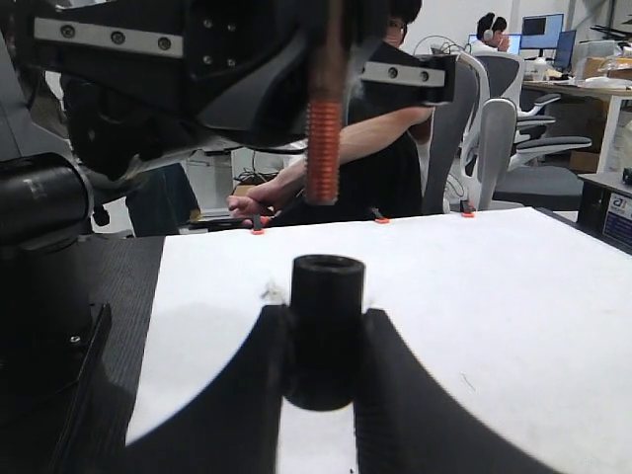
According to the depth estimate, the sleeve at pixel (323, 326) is 4.2 in from the camera.
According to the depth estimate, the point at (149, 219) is 72.7 in from the camera.
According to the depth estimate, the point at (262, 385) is 3.2 in from the camera.
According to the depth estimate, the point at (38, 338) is 16.1 in from the camera.
